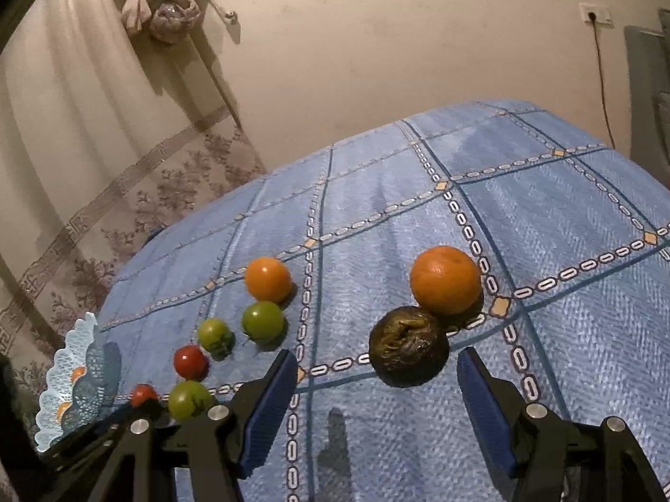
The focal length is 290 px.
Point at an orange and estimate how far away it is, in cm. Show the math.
Position in the image: (444, 279)
Opposite edges: (409, 283), (480, 277)
Apparent size = sqrt((480 - 409)^2 + (283 - 277)^2) = 71 px
Physical size: about 3.7 cm
Depth = focal length * physical size / apparent size = 290 * 3.7 / 71 = 15.1 cm
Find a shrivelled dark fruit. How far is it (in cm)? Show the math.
Position in the image: (407, 342)
Opposite edges: (371, 364), (443, 329)
Apparent size = sqrt((443 - 371)^2 + (364 - 329)^2) = 80 px
Physical size: about 4.0 cm
Depth = focal length * physical size / apparent size = 290 * 4.0 / 80 = 14.5 cm
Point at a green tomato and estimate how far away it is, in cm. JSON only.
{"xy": [261, 318], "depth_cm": 18.5}
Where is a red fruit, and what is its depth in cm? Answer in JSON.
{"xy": [190, 363], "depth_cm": 18.6}
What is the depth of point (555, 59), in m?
0.741
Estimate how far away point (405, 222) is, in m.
0.230
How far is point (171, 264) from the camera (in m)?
0.353
